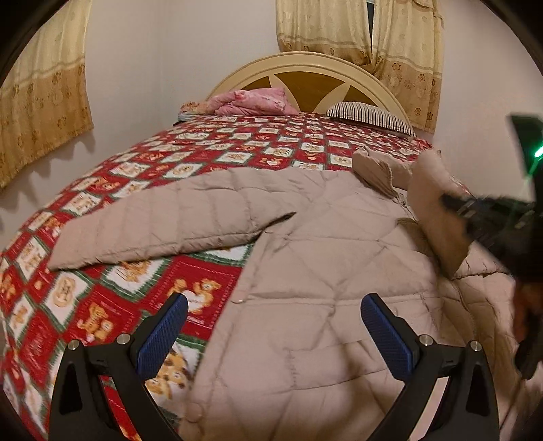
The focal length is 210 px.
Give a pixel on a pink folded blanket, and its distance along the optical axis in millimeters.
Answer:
[250, 100], 1123 millimeters

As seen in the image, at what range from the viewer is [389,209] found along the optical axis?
32.5 cm

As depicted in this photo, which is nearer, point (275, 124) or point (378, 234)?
point (378, 234)

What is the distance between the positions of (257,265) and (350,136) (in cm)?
90.2

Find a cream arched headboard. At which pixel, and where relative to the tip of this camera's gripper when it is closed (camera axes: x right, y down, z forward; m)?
(305,64), offset (0.254, -1.364, 1.103)

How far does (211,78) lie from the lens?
57.00 inches

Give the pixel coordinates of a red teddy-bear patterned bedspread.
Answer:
[237,142]

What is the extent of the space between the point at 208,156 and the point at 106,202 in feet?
0.931

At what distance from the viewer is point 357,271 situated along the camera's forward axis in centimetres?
18.3

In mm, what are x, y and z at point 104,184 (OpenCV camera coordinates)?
(-439, -127, 400)

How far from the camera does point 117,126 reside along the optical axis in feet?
3.881

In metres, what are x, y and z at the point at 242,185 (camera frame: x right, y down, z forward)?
(-0.047, -0.075, 0.318)

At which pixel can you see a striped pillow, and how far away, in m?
[370, 115], 1.112 m

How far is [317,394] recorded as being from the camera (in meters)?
0.096

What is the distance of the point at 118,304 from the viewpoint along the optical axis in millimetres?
173

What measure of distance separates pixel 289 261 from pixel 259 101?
4.130 feet

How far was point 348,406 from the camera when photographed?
8.9cm

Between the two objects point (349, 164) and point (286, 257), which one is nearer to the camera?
point (286, 257)

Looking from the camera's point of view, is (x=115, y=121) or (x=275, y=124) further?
(x=115, y=121)

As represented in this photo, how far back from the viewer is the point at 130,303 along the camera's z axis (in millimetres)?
178

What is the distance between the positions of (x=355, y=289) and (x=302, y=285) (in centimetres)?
4.7

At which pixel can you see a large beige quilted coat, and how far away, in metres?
(322,271), 0.185 metres
